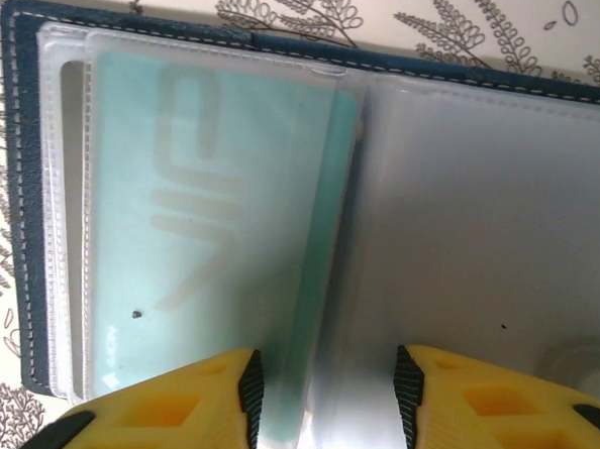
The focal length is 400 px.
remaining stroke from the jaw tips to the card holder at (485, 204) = 0.6 centimetres
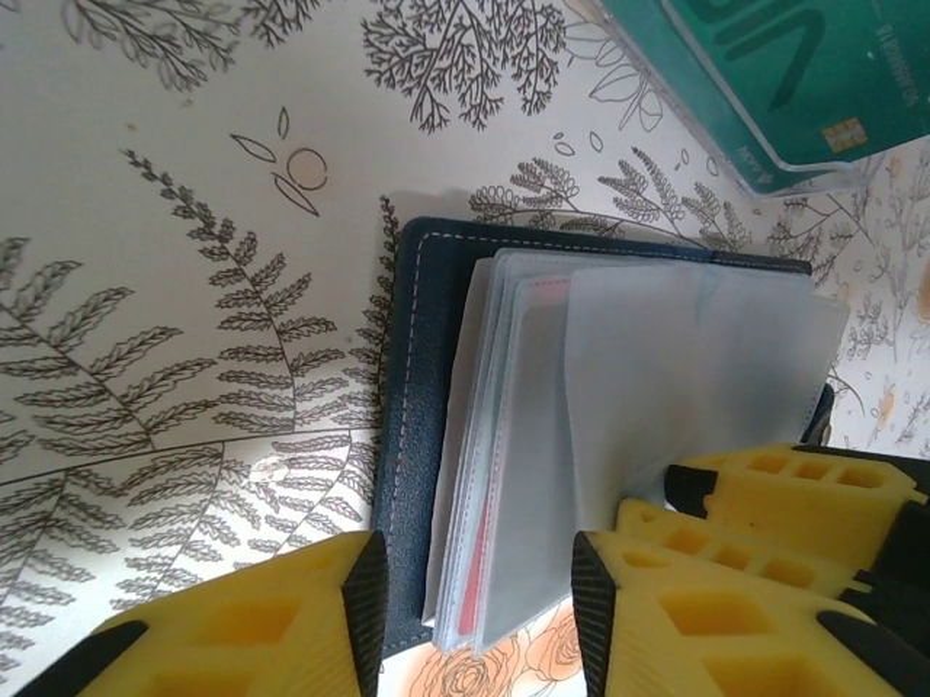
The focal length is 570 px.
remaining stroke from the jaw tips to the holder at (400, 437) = 3.3 centimetres
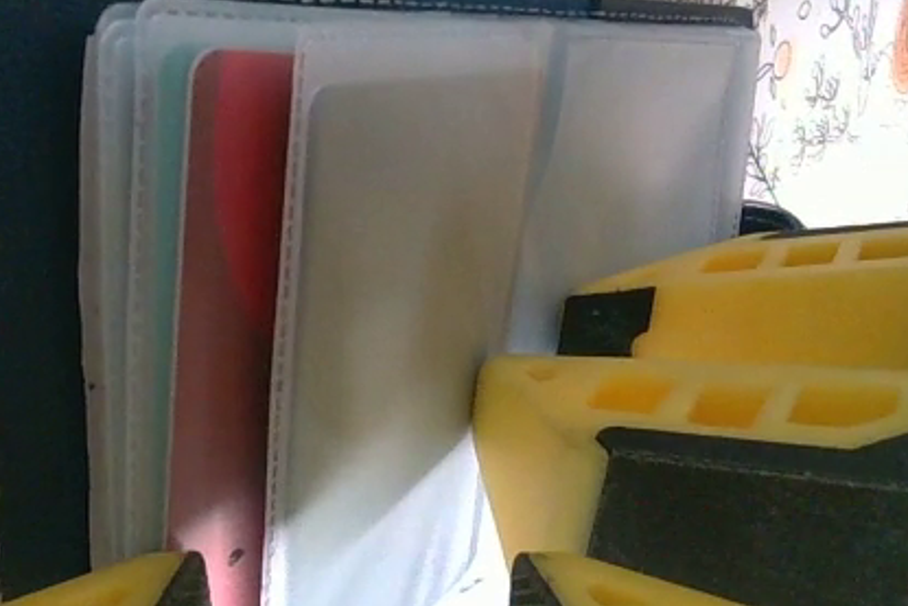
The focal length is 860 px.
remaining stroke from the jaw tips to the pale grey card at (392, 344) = 2.6 centimetres
